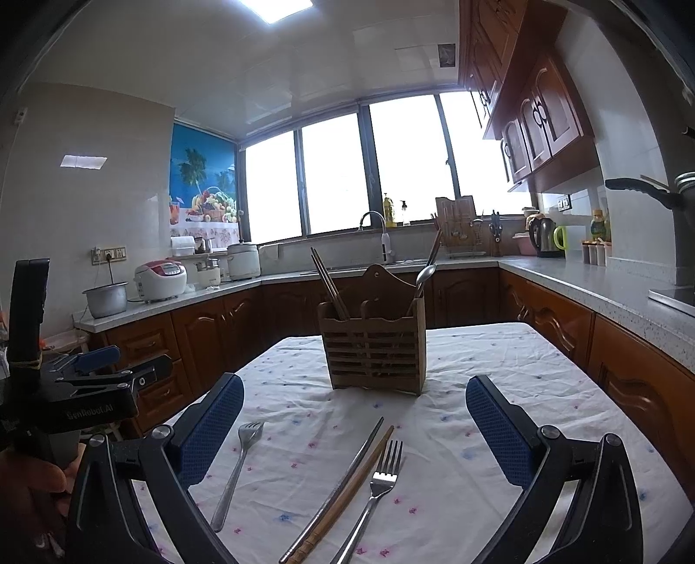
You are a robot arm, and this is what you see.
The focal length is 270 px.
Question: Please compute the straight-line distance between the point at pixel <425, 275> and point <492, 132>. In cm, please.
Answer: Around 162.6 cm.

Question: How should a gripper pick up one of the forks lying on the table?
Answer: Grip it by the handle, keeping clear of the tines, and lift gently so the cloth isn't snagged.

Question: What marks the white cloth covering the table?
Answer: It has small pink and blue markings scattered over it.

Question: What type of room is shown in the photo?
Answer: A kitchen

